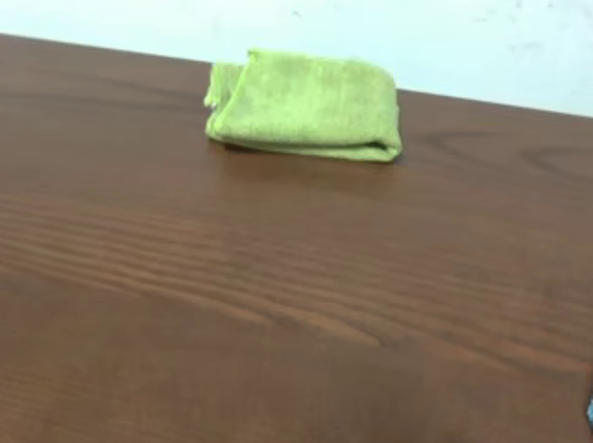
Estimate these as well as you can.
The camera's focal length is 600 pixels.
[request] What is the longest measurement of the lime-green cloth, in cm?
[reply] My estimate is 15.7 centimeters.
